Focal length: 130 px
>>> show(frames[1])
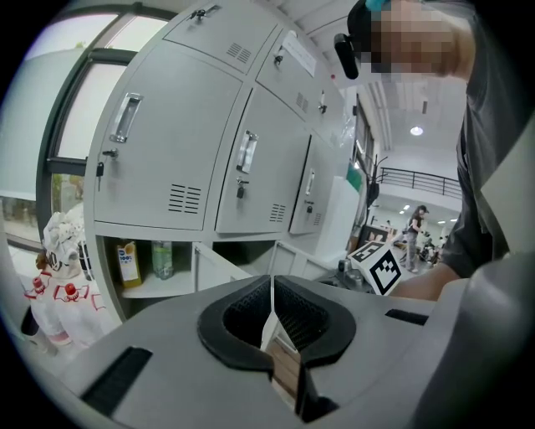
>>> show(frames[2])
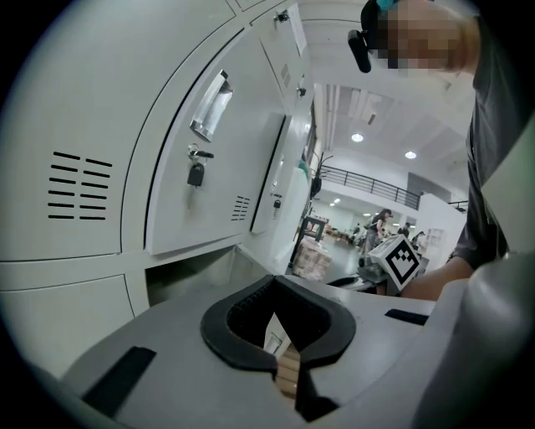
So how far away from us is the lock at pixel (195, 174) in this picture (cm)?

12.9 centimeters

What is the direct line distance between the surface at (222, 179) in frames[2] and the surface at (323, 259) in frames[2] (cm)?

149.3 centimeters

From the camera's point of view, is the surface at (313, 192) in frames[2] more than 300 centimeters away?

No

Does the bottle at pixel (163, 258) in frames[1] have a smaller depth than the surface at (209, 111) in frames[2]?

No

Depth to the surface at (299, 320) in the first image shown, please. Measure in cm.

7.1 centimeters

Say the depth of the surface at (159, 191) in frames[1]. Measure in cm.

21.8 centimeters

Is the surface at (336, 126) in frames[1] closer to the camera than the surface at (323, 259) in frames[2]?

Yes

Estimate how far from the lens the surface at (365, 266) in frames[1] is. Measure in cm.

14.9 centimeters

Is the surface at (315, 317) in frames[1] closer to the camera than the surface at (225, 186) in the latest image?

Yes

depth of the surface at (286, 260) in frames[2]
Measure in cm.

91.5 centimeters

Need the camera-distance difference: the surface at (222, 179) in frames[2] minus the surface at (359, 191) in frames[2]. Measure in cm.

-496.7 centimeters

